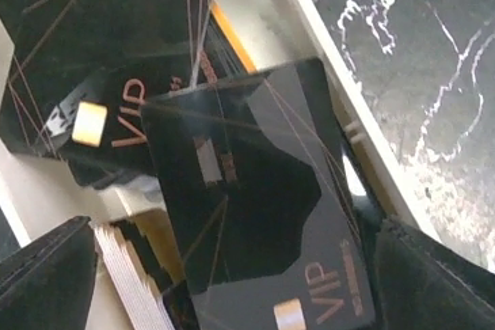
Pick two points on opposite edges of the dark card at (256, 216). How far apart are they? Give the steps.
Physical size ≈ 5.1 cm
Edges: (177, 238), (347, 191)
Size in pixels = sqrt((347 - 177)^2 + (238 - 191)^2) = 176 px
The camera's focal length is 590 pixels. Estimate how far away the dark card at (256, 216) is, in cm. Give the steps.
Depth = focal length * physical size / size in pixels = 590 * 5.1 / 176 = 17.1 cm
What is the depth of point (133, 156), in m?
0.166
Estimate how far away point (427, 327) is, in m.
0.108
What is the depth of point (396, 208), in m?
0.168
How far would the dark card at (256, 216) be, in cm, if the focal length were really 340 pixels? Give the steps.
Depth = focal length * physical size / size in pixels = 340 * 5.1 / 176 = 9.9 cm
